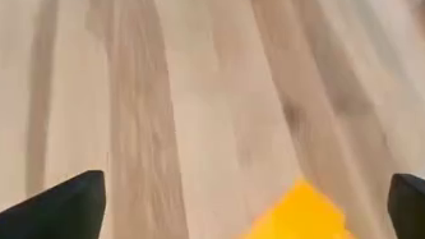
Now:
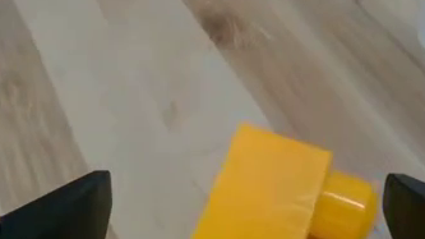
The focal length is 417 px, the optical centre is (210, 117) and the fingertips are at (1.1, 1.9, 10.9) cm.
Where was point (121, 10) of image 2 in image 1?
[231, 74]
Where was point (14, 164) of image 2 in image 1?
[129, 142]
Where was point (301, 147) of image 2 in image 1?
[331, 207]
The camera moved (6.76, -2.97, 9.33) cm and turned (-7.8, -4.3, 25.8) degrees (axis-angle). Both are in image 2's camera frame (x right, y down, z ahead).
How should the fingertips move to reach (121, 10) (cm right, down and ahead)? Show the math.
Same point in image 1: (231, 74)
Lens distortion: small
Corrected for the turn = (231, 74) rotated by (7.8, 4.3, -25.8) degrees = (228, 5)
Parallax in x = 228 - 121 = 107 px
Pixels from centre = 228 - 210 = 18 px
Depth = (focal length × move right - pixels from centre × move ahead) / parallax = (417 × 6.76 - 18 × 9.33) / 107 = (2818.92 - 167.94) / 107 = 2650.98 / 107 = 24.8 cm
Right of the camera = (x - centre x) × depth / focal length = (121 - 210) × 24.8 / 417 = -5.3 cm
Down from the camera = (y - centre y) × depth / focal length = (10 - 117) × 24.8 / 417 = -6.4 cm
Offset = (right, down, depth) - fingertips = (-5.3, -6.4, 24.8) - (1.1, 1.9, 10.9) = (-6.4, -8.3, 13.9) cm
Between the fingers? no
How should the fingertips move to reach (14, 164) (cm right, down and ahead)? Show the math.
Same point in image 1: (129, 142)
Lens distortion: small
Corrected for the turn = (129, 142) rotated by (7.8, 4.3, -25.8) degrees = (166, 112)
Parallax in x = 166 - 14 = 152 px
Pixels from centre = 166 - 210 = -44 px
Depth = (focal length × move right - pixels from centre × move ahead) / parallax = (417 × 6.76 - (-44) × 9.33) / 152 = (2818.92 - (-410.52)) / 152 = 3229.44 / 152 = 21.2 cm
Right of the camera = (x - centre x) × depth / focal length = (14 - 210) × 21.2 / 417 = -10.0 cm
Down from the camera = (y - centre y) × depth / focal length = (164 - 117) × 21.2 / 417 = 2.4 cm
Offset = (right, down, depth) - fingertips = (-10.0, 2.4, 21.2) - (1.1, 1.9, 10.9) = (-11.1, 0.5, 10.3) cm
Between the fingers? no
